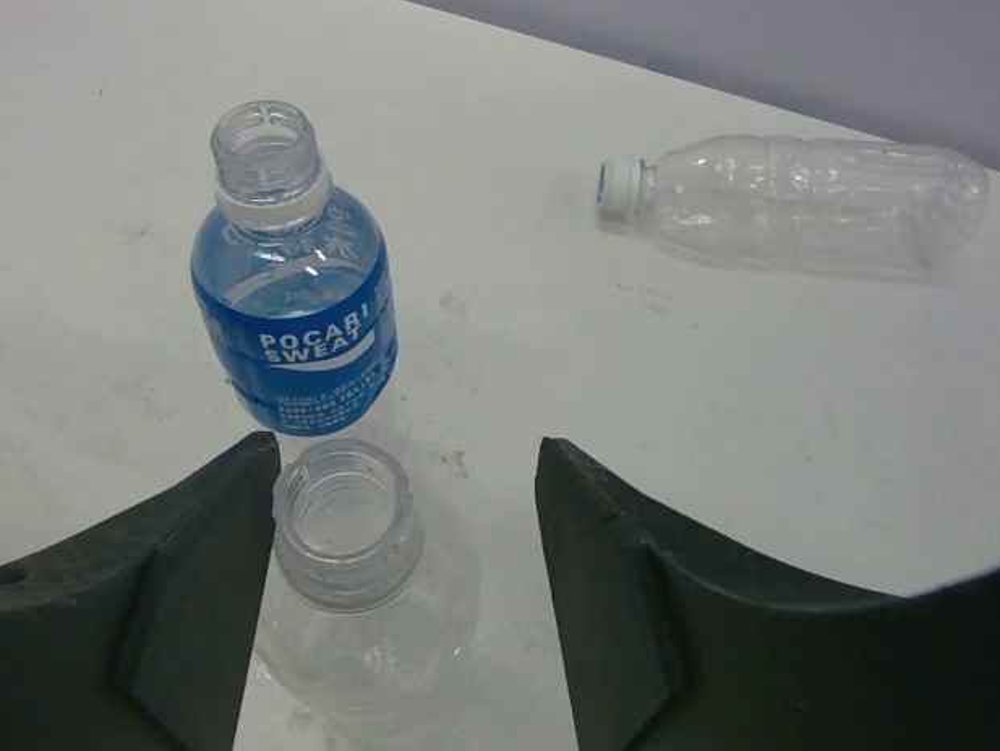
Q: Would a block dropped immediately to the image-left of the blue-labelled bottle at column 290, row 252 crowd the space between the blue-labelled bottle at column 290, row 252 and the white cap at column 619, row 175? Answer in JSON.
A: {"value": "no"}
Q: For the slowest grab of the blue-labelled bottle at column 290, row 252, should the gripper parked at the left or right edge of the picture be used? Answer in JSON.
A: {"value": "right"}
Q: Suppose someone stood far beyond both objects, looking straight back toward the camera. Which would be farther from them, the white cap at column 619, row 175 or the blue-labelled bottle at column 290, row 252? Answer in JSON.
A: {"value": "the blue-labelled bottle"}
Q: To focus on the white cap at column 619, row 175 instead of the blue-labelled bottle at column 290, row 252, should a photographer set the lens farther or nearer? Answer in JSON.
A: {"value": "farther"}
